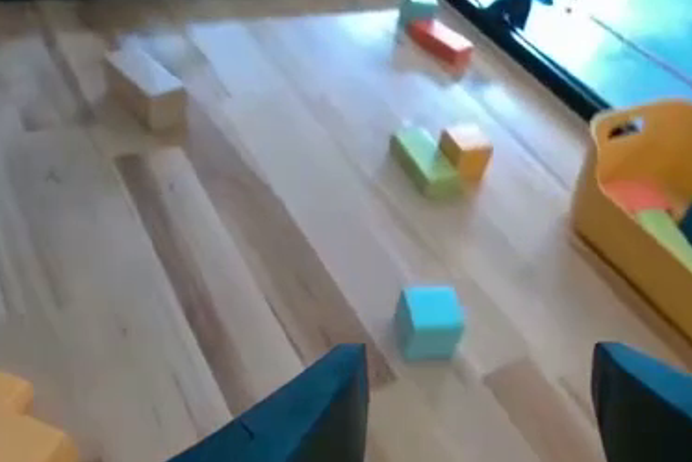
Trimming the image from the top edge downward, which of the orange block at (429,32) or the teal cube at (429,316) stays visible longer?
The teal cube
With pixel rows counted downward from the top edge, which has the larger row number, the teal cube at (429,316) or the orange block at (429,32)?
The teal cube
